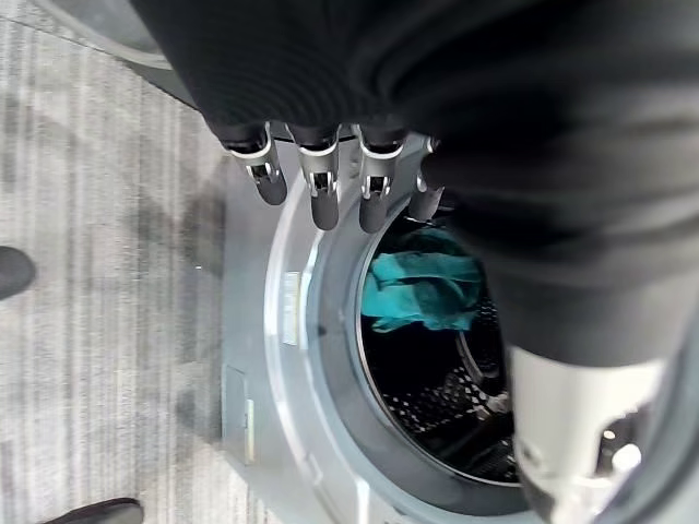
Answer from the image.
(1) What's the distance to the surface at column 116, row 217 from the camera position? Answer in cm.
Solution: 47.5 cm, roughly.
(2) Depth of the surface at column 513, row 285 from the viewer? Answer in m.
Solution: Approximately 0.065 m.
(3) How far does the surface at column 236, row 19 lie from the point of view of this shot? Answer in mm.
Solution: Roughly 58 mm.
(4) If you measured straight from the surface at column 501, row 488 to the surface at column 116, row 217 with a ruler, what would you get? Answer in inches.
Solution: approx 21.8 in
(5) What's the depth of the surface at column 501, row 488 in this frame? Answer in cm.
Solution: Approximately 25.6 cm.
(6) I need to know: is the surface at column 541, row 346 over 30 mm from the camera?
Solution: Yes.
